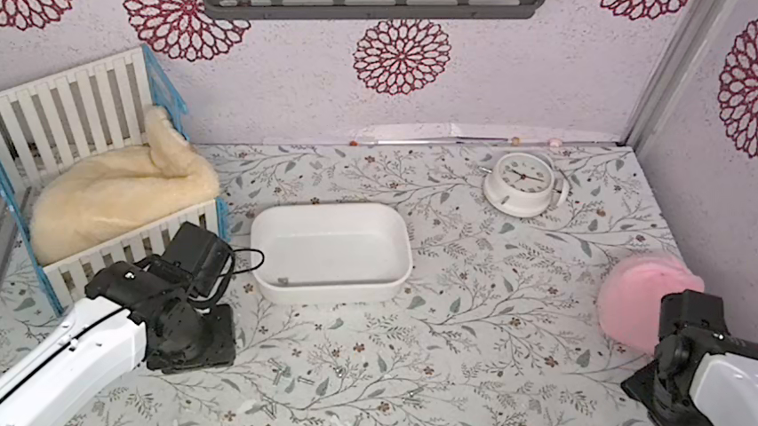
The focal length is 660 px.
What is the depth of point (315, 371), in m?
0.955
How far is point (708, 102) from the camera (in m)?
1.077
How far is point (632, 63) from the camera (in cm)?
115.4
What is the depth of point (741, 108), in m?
0.997
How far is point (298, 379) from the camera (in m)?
0.944
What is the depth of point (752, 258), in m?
0.975
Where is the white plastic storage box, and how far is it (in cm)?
(373, 243), 107.9 cm
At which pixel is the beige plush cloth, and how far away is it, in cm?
(91, 199), 103.5 cm
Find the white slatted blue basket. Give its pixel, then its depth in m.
(27, 133), 1.075 m
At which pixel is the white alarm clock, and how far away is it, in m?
(521, 183), 1.133 m
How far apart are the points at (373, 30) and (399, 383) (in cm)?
57.7
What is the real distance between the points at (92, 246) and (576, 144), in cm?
89.4
